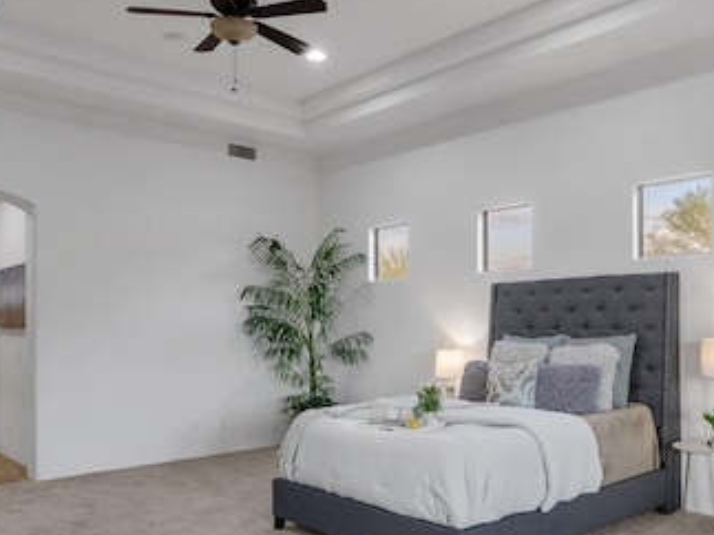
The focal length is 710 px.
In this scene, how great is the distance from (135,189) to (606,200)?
406cm

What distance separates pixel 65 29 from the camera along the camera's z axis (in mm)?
5354

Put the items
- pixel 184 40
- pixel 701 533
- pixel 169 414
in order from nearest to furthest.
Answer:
1. pixel 701 533
2. pixel 184 40
3. pixel 169 414

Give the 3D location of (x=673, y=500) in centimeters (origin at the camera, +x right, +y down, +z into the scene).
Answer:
(210, 155, 453)

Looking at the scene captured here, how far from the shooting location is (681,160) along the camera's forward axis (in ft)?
15.7

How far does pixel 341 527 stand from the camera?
380 cm

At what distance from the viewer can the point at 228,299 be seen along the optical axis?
280 inches

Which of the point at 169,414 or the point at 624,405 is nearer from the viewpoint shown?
the point at 624,405

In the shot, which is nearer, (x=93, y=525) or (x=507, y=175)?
(x=93, y=525)

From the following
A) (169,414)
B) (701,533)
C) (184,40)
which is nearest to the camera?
(701,533)

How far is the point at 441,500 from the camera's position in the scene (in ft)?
10.7

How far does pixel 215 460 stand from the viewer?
6.58 meters

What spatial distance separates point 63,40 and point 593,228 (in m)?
4.18

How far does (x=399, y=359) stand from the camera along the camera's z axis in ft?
22.4

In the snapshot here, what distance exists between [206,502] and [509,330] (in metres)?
2.63

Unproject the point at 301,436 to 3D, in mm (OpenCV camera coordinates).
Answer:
(-323, 1015, 4213)

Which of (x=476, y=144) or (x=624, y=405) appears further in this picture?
(x=476, y=144)

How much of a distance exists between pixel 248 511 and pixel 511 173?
334 centimetres

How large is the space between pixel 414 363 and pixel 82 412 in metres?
2.93

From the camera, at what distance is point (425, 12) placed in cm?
496

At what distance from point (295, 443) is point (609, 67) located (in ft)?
11.4

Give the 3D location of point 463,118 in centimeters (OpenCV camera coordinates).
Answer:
(95, -130, 636)

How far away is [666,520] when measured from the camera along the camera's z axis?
4.37 meters
